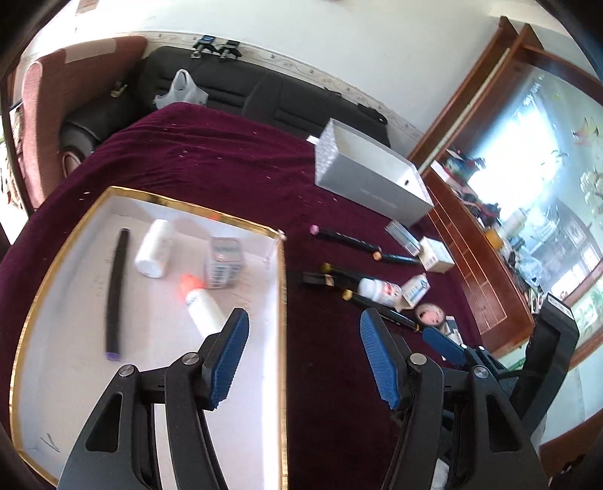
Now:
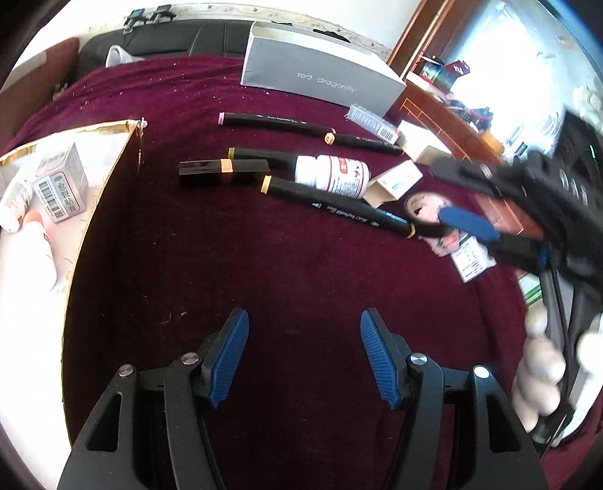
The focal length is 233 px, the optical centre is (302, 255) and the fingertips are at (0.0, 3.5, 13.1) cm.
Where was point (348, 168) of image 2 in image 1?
[391, 291]
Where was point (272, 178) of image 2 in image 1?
[352, 292]
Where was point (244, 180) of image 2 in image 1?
[334, 288]
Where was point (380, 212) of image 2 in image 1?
[401, 317]
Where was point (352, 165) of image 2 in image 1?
[393, 289]
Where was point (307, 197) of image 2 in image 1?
[366, 305]
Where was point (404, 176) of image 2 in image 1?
[418, 289]
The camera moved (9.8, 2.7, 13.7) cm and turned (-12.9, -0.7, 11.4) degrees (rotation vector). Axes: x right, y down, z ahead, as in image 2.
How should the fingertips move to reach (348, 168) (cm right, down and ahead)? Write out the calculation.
In image 1: (391, 291)
Lens distortion: too large to triangulate
Depth by eye ≈ 18.3 cm
Right of the camera ≈ 3.9 cm
Down from the camera ≈ -7.4 cm
Offset = (right, down, depth) - fingertips = (3.9, -7.4, 18.3) - (0.0, 3.5, 13.1) = (3.9, -10.9, 5.2) cm
Would the fingertips close on that exact spot? no
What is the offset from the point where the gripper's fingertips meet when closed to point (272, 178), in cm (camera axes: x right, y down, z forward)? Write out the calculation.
In image 1: (352, 292)
Lens distortion: small
With the camera's turn undone = (352, 292) rotated by (12.9, 0.7, -11.4) degrees = (356, 229)
Parallax in x = 356 - 272 = 84 px
Pixels from centre = 356 - 302 = 54 px
Depth = (focal length · move right - pixels from centre · move ahead) / parallax = (233 · 9.8 - 54 · 13.7) / 84 = (2283.4 - 739.8) / 84 = 1543.6 / 84 = 18.4 cm
Right of the camera ≈ -2.4 cm
Down from the camera ≈ -6.3 cm
Offset = (right, down, depth) - fingertips = (-2.4, -6.3, 18.4) - (0.0, 3.5, 13.1) = (-2.4, -9.8, 5.3) cm
Would the fingertips close on that exact spot? no
